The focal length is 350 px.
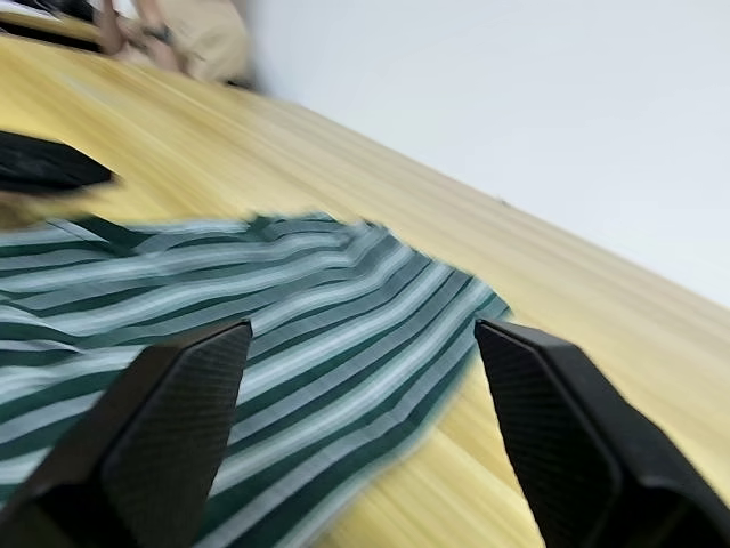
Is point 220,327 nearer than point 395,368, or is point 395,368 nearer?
point 220,327

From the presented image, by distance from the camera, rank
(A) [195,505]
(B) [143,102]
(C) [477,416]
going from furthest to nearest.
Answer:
(B) [143,102] → (C) [477,416] → (A) [195,505]

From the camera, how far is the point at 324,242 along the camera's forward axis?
32.2 cm

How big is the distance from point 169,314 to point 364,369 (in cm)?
11.1

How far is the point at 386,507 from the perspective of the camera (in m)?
0.14

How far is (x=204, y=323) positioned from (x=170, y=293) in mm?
29

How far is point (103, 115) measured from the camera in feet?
1.37

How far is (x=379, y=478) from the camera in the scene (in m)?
0.15

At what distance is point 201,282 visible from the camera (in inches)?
8.48

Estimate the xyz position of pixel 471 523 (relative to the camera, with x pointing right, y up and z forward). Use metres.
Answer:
(0.045, -0.098, 0.149)

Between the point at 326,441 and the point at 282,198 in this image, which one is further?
the point at 282,198

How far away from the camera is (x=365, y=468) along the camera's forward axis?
0.15 m

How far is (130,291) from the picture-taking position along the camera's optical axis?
19.0 cm

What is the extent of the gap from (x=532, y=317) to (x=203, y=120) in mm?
545

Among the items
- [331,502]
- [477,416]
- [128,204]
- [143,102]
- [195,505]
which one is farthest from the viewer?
[143,102]

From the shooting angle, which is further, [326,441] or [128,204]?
[128,204]

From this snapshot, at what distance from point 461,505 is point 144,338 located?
16.8cm

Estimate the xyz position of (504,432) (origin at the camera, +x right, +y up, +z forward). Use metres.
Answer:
(0.034, -0.034, 0.085)

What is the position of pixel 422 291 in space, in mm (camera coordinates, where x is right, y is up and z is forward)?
(49, 2, 303)

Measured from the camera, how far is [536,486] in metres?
0.07

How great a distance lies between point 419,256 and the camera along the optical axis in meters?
0.36

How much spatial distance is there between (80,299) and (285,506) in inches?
5.68

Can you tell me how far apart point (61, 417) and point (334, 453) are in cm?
10.6
